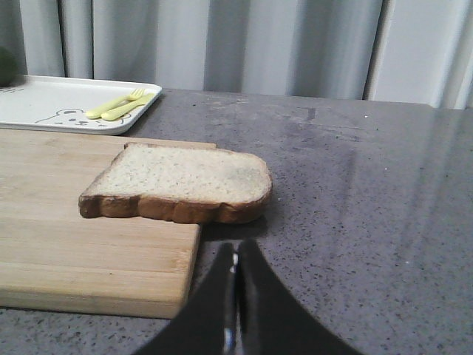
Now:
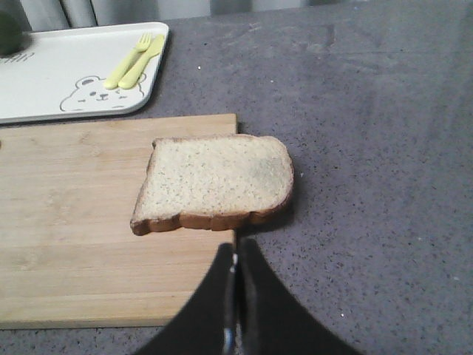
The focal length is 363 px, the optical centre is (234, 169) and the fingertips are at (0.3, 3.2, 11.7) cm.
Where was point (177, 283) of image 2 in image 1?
[119, 263]
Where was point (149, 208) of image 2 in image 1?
[106, 188]
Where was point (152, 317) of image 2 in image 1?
[78, 291]
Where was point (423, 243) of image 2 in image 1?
[412, 266]
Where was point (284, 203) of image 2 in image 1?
[259, 201]
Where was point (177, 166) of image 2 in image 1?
[147, 162]
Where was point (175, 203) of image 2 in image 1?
[137, 187]
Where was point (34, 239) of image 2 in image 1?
out of view
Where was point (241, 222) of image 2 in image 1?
[208, 215]
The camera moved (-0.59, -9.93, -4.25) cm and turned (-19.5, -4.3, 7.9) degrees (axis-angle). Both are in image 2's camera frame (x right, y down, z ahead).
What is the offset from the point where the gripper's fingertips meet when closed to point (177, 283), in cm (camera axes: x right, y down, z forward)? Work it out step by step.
Match in image 1: (119, 263)
Lens distortion: small
With the camera's turn undone = (119, 263) rotated by (19.5, 4.3, -7.9) degrees = (157, 149)
Shift in y = 149 - 283 = -134 px
Pixels from centre = 149 - 169 = -20 px
Depth = (focal length * move down - pixels from centre * move ahead) / shift = (363 * (-9.93) - (-20) * (-4.25)) / (-134) = (-3604.59 - 85) / (-134) = -3689.59 / (-134) = 27.5 cm
Right of the camera = (x - centre x) * depth / focal length = (177 - 234) * 27.5 / 363 = -4.3 cm
Down from the camera = (y - centre y) * depth / focal length = (283 - 169) * 27.5 / 363 = 8.6 cm
Offset = (right, down, depth) - fingertips = (-4.3, 8.6, 27.5) - (0.3, 3.2, 11.7) = (-4.6, 5.4, 15.8) cm
Would the fingertips close on that exact spot? no
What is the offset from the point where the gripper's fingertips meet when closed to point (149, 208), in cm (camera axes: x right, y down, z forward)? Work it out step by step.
Match in image 1: (106, 188)
Lens distortion: small
With the camera's turn undone = (106, 188) rotated by (19.5, 4.3, -7.9) degrees = (128, 79)
Shift in y = 79 - 208 = -129 px
Pixels from centre = 79 - 169 = -90 px
Depth = (focal length * move down - pixels from centre * move ahead) / shift = (363 * (-9.93) - (-90) * (-4.25)) / (-129) = (-3604.59 - 382.5) / (-129) = -3987.09 / (-129) = 30.9 cm
Right of the camera = (x - centre x) * depth / focal length = (149 - 234) * 30.9 / 363 = -7.2 cm
Down from the camera = (y - centre y) * depth / focal length = (208 - 169) * 30.9 / 363 = 3.3 cm
Offset = (right, down, depth) - fingertips = (-7.2, 3.3, 30.9) - (0.3, 3.2, 11.7) = (-7.5, 0.1, 19.2) cm
Would the fingertips close on that exact spot? no
